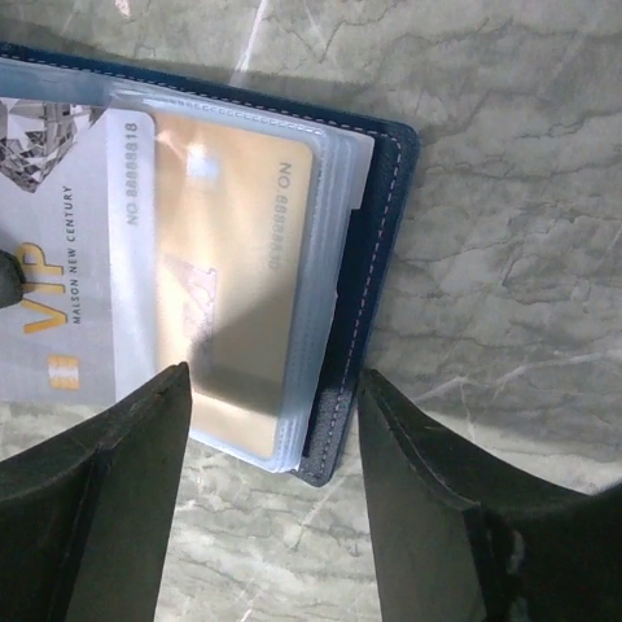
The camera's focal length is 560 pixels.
1. Would the gripper still be short of the pale credit card at column 40, row 165 after advancing 5 cm in the direction it points?
A. No B. Yes
A
2. Are my finger tips less than 9 cm off from the card holder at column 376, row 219?
A. No B. Yes
B
3. For alignment with the pale credit card at column 40, row 165, is a left correction of the hand required?
A. No B. Yes
B
